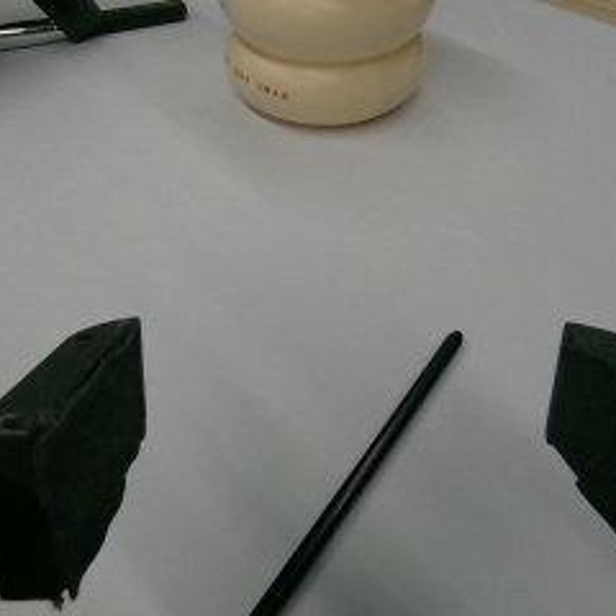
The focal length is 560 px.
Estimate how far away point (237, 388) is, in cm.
18.5
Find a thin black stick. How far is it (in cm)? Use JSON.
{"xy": [283, 586], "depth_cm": 14.5}
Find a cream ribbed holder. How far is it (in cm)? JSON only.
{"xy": [324, 55], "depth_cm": 24.5}
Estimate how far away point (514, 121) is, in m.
0.279
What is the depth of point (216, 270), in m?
0.220
